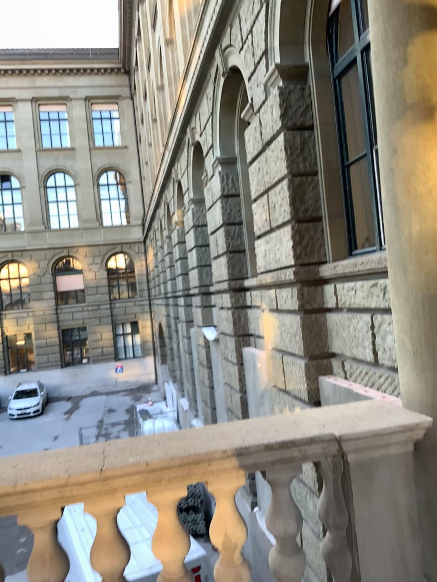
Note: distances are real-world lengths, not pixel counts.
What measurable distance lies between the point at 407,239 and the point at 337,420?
80cm

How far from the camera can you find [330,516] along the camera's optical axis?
1947mm

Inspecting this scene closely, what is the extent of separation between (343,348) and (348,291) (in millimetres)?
560

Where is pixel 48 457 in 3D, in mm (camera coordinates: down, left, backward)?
(624, 614, -1752)

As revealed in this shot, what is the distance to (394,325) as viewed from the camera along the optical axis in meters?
2.12

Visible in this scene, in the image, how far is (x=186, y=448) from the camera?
1769mm

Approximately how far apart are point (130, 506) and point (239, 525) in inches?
16.8

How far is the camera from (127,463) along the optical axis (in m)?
1.72

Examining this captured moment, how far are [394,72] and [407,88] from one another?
0.10 m

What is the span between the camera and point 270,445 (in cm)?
180

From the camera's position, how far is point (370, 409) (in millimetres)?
1998

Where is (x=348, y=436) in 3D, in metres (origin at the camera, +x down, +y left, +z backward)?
(0.58, -0.50, -1.85)

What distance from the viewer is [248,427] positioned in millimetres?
1890

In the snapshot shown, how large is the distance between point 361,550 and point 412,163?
60.8 inches

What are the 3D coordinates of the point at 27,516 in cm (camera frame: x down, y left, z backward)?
(81, 67, -170)

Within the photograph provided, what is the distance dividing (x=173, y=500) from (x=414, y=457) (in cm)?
102

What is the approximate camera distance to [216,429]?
1.87 m

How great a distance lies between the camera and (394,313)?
2.11 meters
